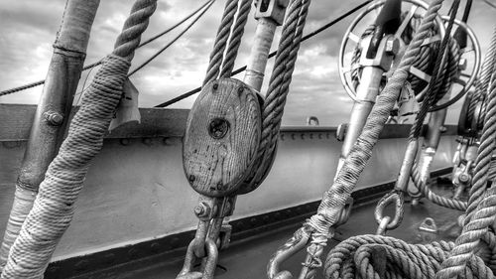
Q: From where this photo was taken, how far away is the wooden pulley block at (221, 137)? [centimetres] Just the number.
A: 117
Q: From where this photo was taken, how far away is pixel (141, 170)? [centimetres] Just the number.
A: 175
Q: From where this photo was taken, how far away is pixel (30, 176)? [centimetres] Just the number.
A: 135
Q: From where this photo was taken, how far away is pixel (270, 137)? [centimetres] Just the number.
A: 116
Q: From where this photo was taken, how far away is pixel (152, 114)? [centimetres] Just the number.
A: 170
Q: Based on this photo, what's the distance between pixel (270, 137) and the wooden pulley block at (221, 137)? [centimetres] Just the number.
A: 12
